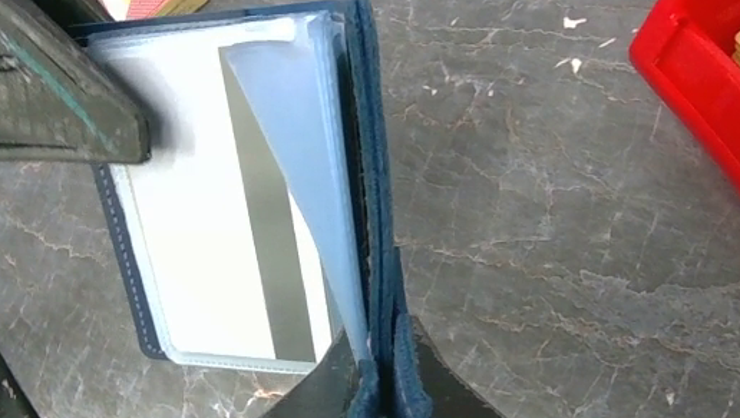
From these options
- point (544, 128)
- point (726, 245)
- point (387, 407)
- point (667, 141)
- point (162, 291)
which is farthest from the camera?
point (544, 128)

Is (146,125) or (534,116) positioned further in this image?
(534,116)

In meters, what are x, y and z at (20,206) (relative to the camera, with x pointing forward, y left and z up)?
(0.454, 0.251, 0.001)

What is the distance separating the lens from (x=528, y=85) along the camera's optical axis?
1.006 feet

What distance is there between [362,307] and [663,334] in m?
0.165

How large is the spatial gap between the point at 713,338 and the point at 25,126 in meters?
0.237

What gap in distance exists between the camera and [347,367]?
0.107 metres

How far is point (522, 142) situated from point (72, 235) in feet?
0.984

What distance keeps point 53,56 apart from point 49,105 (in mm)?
12

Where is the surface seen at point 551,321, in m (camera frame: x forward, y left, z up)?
(0.257, -0.077, -0.048)

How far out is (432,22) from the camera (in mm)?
349

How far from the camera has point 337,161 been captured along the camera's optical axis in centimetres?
12.2

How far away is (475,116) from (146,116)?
0.627 ft

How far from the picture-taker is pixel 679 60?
237 mm

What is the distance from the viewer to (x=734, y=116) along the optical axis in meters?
0.218

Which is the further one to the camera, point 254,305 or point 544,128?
point 544,128

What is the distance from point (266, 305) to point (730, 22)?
0.706 feet

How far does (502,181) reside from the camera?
0.292 meters

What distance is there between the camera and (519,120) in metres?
0.301

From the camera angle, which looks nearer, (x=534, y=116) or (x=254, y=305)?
(x=254, y=305)

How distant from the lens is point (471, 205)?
0.295 m

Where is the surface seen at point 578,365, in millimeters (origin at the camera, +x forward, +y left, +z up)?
(245, -85, -64)

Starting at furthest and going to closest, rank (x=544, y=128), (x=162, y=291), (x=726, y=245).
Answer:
(x=544, y=128) > (x=726, y=245) > (x=162, y=291)
